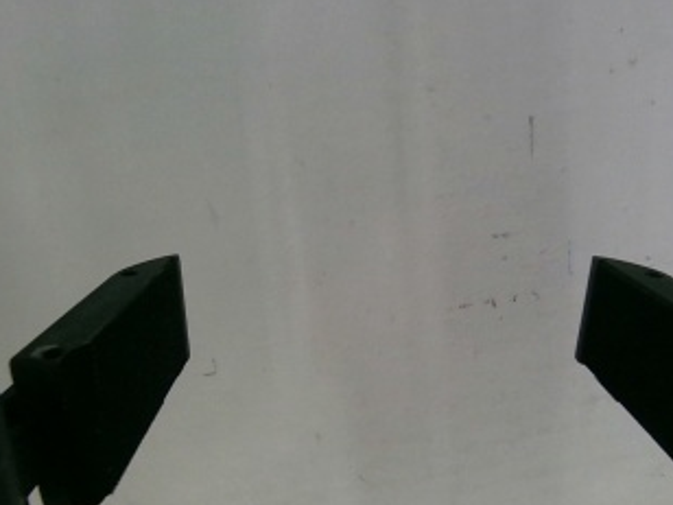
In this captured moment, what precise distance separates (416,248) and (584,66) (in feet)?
0.301

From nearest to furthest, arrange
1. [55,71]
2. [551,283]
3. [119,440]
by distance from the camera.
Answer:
[119,440], [55,71], [551,283]

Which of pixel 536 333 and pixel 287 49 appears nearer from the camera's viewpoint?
pixel 287 49

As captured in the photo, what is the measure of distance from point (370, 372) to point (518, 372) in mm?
63

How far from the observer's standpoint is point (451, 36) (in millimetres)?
172

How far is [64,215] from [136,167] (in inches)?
1.35

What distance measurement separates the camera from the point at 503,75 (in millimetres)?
175

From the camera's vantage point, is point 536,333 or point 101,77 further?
point 536,333

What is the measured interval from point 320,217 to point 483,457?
0.419 feet

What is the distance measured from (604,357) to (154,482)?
0.190 meters

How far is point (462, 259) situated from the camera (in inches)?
7.43

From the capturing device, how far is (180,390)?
7.74 inches

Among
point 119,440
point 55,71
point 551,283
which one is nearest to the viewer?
point 119,440

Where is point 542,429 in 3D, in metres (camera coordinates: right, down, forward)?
(0.090, 0.077, 0.205)

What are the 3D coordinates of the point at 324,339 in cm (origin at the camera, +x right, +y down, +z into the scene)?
(-0.5, 3.6, 19.4)

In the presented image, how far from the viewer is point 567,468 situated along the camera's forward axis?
210 mm

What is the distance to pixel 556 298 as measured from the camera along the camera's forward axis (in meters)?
0.193

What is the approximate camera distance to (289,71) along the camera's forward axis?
173 mm

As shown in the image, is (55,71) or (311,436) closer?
(55,71)

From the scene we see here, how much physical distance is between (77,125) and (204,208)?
0.055 meters

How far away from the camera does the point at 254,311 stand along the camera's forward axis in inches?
7.51

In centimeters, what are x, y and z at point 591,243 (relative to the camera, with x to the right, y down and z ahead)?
(10.2, -0.3, 18.9)

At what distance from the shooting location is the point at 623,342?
0.284 feet
